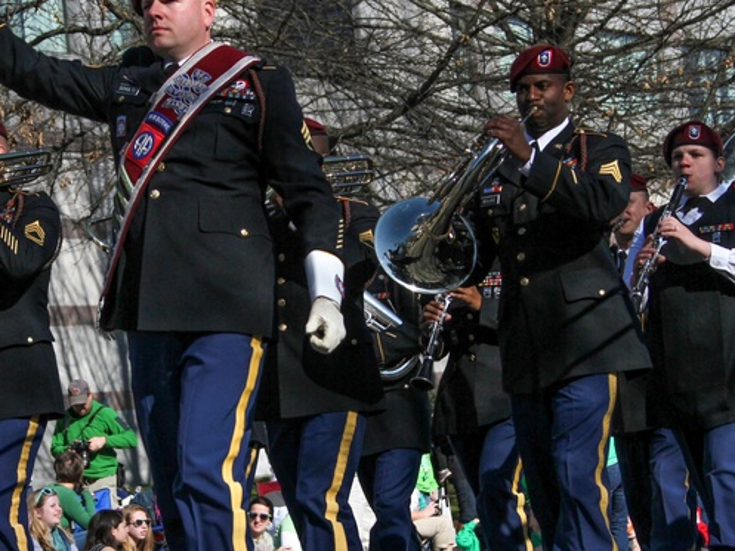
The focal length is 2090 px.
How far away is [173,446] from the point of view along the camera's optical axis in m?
6.49

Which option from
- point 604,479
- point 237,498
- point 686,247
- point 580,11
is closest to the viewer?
point 237,498

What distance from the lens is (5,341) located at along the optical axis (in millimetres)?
7733

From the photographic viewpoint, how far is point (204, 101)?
6.39 metres

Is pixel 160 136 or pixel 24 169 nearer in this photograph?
pixel 160 136

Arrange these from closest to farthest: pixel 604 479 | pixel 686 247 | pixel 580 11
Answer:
pixel 604 479 → pixel 686 247 → pixel 580 11

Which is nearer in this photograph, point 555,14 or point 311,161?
point 311,161

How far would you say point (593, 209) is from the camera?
7.16m

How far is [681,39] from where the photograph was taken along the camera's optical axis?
17202 mm

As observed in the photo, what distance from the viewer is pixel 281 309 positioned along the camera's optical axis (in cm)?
810

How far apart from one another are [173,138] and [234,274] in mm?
463

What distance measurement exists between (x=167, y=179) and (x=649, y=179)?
11218 mm

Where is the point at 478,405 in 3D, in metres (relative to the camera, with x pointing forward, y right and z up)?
(9.71, 0.51, -0.60)

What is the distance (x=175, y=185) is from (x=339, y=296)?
62 cm

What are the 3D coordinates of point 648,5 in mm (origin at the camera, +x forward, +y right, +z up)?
(17201, 2317, 2232)

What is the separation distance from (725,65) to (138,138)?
29.9ft

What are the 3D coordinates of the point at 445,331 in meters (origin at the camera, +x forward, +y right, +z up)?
(9.94, 0.37, -0.27)

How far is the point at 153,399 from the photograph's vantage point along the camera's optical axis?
6.49 meters

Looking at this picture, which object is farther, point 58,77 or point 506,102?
point 506,102

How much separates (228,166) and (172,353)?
603mm

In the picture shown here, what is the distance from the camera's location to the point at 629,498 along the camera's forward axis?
10303 mm

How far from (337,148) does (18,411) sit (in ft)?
31.4

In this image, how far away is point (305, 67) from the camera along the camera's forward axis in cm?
1653
